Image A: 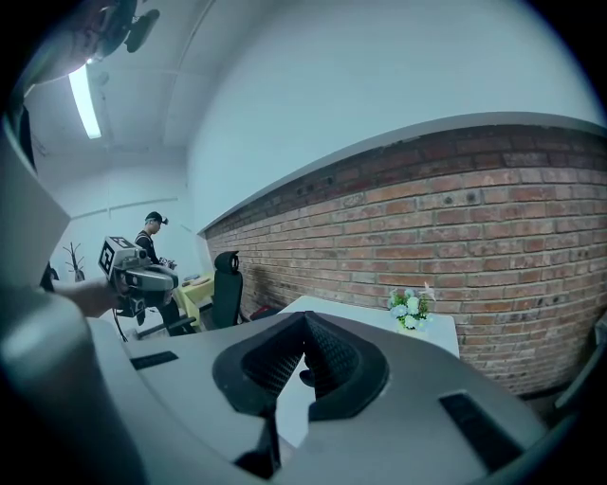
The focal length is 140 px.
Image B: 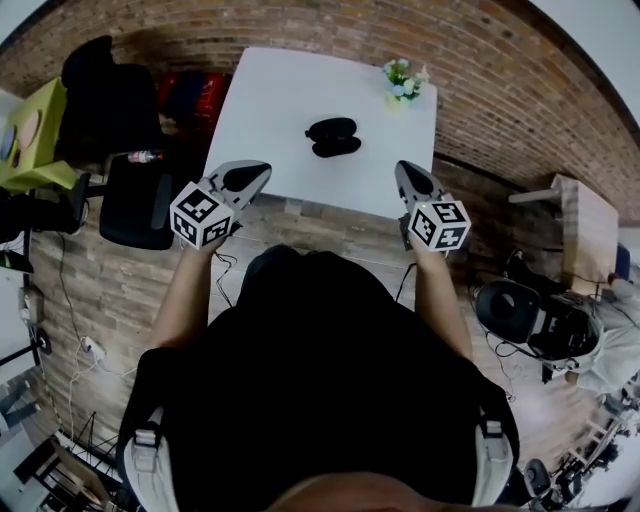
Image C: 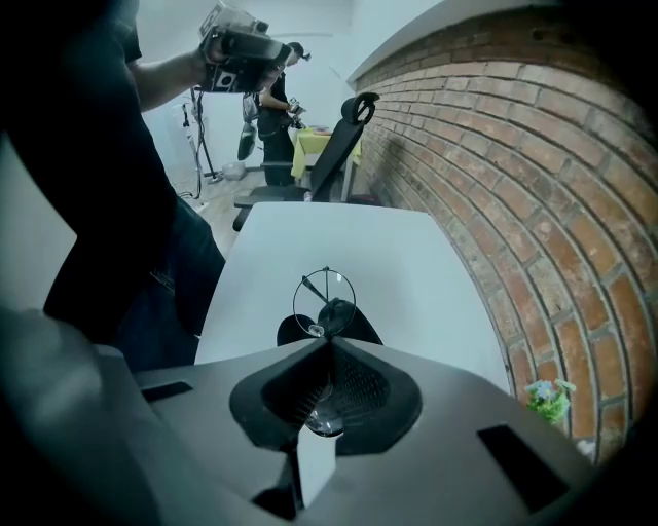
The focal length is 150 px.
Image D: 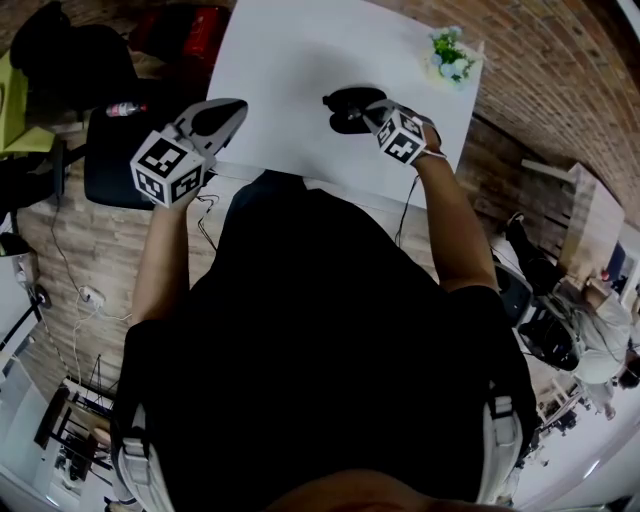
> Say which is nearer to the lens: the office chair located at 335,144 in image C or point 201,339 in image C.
Point 201,339 in image C
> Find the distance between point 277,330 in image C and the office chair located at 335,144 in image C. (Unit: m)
0.886 meters
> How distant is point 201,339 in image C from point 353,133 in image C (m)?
0.796 meters
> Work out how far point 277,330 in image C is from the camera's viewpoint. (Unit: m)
0.230 meters
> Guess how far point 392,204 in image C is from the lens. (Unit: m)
0.802 meters
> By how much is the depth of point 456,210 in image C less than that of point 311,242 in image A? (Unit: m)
0.403 meters
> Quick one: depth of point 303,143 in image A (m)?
0.522 meters
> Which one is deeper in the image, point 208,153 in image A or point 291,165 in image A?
Point 208,153 in image A
